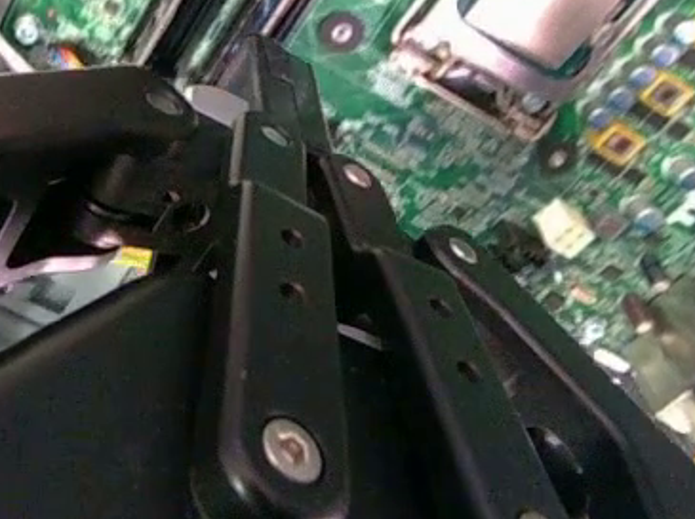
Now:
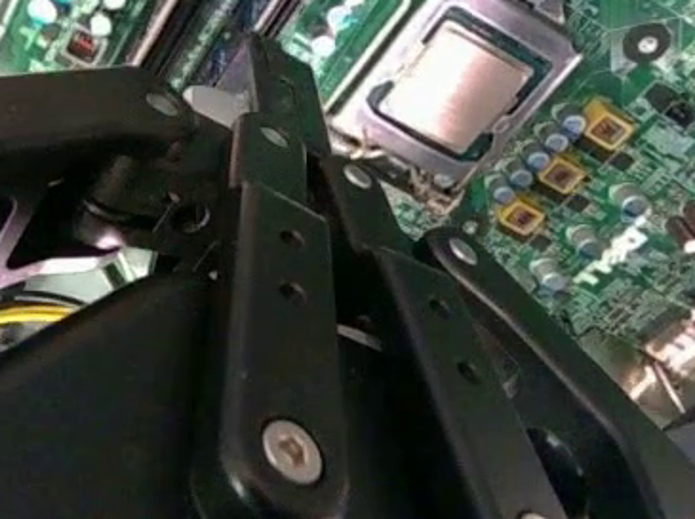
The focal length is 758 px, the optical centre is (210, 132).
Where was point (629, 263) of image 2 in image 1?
out of view
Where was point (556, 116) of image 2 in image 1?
[662, 28]
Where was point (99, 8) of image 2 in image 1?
out of view
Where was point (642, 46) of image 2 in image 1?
out of view
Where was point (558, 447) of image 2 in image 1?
on the gripper
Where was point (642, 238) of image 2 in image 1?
out of view
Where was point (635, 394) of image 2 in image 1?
out of view
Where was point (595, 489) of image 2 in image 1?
on the gripper
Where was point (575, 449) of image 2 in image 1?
on the gripper
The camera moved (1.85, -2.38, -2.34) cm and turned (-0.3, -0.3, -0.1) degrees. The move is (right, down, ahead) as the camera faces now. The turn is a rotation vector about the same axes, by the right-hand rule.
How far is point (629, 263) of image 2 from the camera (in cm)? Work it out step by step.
Same point in image 1: out of view, so can't triangulate
Depth ≈ 24.4 cm
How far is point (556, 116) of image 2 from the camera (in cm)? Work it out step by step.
Same point in image 1: (662, 28)
Lens distortion: small
Without the rotation = (662, 28) rotated by (0.3, 0.3, 0.1) degrees = (668, 24)
Disparity in x = 668 − 556 = 112 px
Pixels from centre = 668 − 210 = 458 px
Depth = (focal length × move right − pixels from centre × move ahead) ÷ disparity = (758 × 1.85 − 458 × (-2.34)) ÷ 112 = (1402.3 − (-1071.72)) ÷ 112 = 2474.02 ÷ 112 = 22.1 cm
